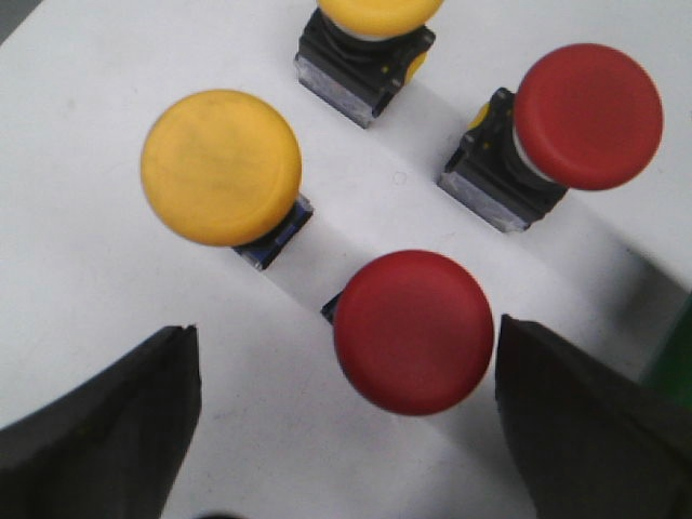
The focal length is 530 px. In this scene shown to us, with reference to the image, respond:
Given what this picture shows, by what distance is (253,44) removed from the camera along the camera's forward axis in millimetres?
207

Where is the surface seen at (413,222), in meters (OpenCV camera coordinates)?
(0.026, -0.005, 0.204)

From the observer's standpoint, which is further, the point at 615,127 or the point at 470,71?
the point at 470,71

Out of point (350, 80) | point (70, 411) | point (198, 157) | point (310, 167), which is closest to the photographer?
point (70, 411)

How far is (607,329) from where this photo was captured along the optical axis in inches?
8.06

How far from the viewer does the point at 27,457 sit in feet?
0.203

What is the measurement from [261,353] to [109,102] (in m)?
0.109

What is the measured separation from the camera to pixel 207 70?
0.205 m

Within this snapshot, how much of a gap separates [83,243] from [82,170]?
27 millimetres

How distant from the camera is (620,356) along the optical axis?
0.668 ft

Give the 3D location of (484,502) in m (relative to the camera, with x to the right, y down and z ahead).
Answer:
(0.050, 0.096, 0.193)

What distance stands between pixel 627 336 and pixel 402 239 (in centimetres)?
9.4

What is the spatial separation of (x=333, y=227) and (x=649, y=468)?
14.4 cm

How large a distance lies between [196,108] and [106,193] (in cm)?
8.8

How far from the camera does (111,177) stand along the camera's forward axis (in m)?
0.197

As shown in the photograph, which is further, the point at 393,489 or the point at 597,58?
the point at 393,489

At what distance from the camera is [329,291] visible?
7.79 inches

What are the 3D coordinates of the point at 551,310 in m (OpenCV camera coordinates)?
(0.079, 0.029, 0.204)

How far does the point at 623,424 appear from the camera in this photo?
0.074 m

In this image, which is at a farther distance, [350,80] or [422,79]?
[422,79]

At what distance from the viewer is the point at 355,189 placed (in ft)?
0.668

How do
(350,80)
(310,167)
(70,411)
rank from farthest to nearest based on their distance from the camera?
(310,167)
(350,80)
(70,411)

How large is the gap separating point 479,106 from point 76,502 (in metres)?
0.188
